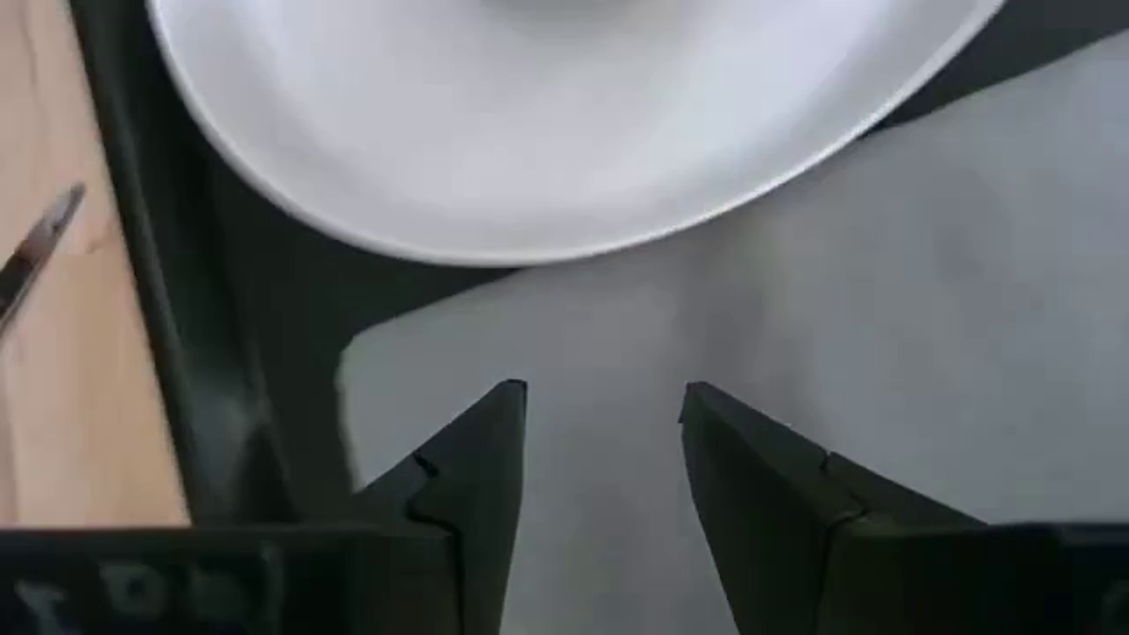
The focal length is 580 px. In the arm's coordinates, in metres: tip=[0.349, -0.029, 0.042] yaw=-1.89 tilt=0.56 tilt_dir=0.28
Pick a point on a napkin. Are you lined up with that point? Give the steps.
Napkin: pixel (882, 283)
Going straight down, the gripper lands at: (651, 402)
Offset right in the picture ~ 0.053 m
Offset up in the picture ~ 0.028 m
Picture right, in the arm's axes = (cos(yaw), sin(yaw)) = (cos(-1.89), sin(-1.89)) = (-0.314, -0.949)
Picture up, in the arm's axes = (-sin(yaw), cos(yaw)) = (0.949, -0.314)
Move = offset right * picture right + offset up * picture up = 0.053 * (-0.314, -0.949) + 0.028 * (0.949, -0.314) = (0.010, -0.059) m
Goal = tip + move = (0.349, -0.029) + (0.010, -0.059) = (0.359, -0.088) m
Length of the move = sqrt(0.010**2 + (-0.059)**2) = 0.060 m
Lined up (within 0.02 m)? 0.060 >= 0.02, so no
